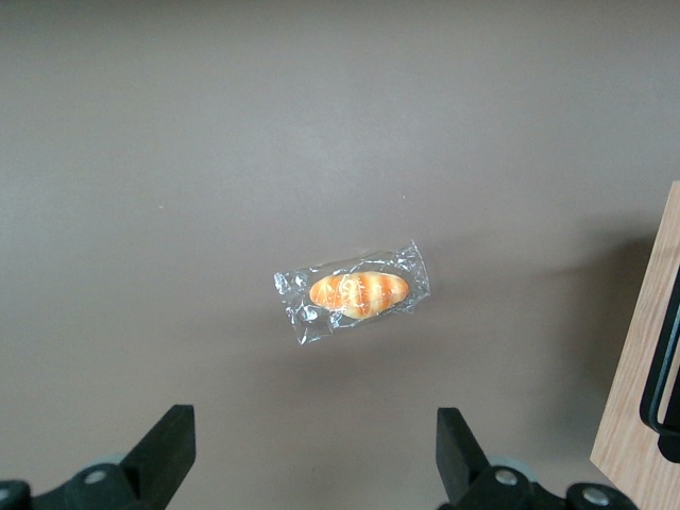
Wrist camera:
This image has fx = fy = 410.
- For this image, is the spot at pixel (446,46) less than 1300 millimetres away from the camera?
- Yes.
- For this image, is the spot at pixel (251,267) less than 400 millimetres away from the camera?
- No.
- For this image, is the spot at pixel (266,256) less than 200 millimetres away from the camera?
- No.
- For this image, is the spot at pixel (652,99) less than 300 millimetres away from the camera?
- No.
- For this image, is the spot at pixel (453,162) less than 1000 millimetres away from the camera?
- Yes.
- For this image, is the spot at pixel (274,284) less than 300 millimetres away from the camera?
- No.
